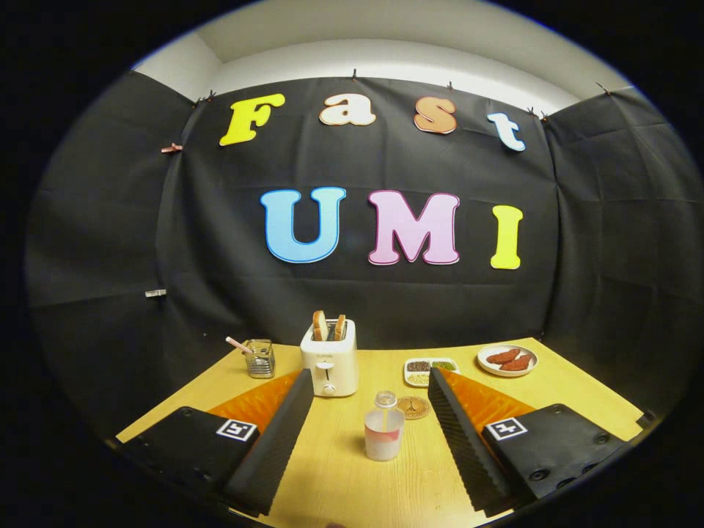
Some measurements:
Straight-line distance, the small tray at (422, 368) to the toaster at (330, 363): 28.0 centimetres.
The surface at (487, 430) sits 5.7 centimetres from the camera.
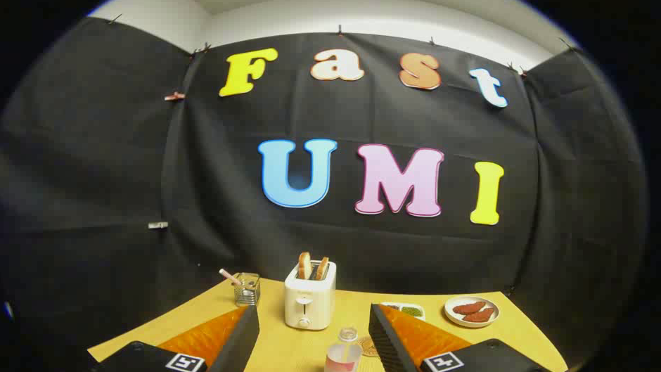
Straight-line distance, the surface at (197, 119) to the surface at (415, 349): 117.8 centimetres.
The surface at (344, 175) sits 88.6 centimetres from the camera.
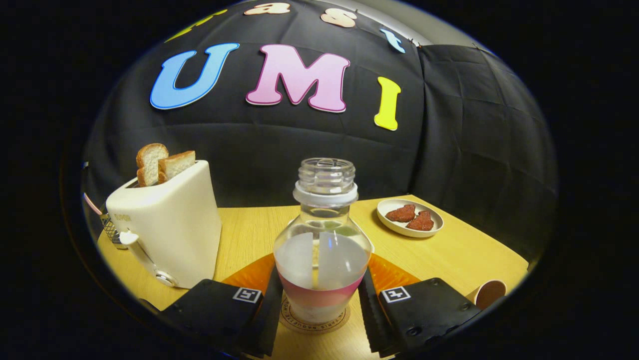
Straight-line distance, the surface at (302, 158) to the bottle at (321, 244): 46.3 centimetres.
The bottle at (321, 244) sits 8.3 centimetres from the camera.
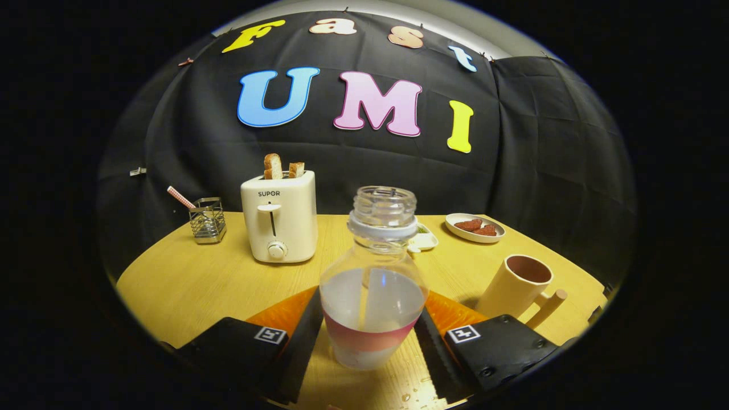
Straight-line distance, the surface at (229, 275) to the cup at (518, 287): 40.0 centimetres.
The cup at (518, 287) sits 13.1 centimetres from the camera.
